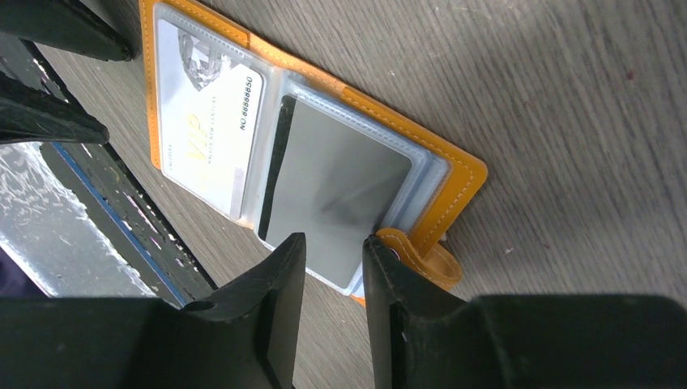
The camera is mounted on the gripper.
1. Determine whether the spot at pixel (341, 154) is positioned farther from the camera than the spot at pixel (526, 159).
yes
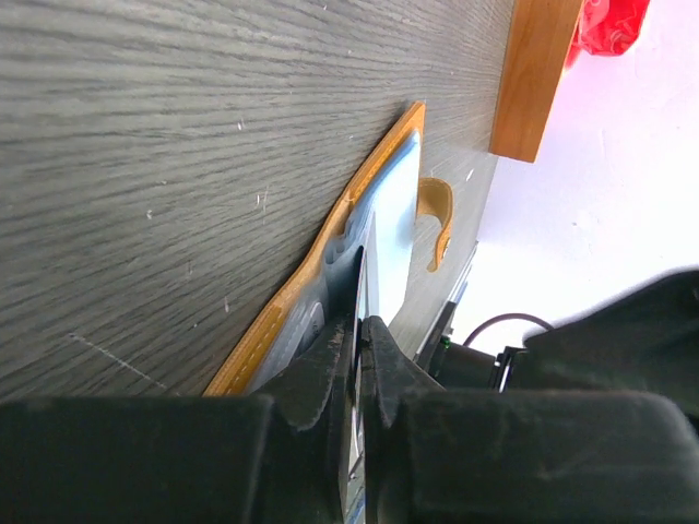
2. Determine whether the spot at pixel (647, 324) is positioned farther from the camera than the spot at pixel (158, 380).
yes
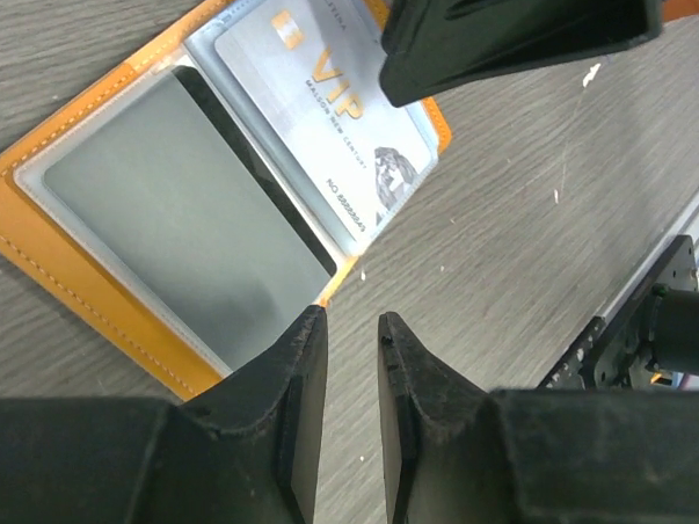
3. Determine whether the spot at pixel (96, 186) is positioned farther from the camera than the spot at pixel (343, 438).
no
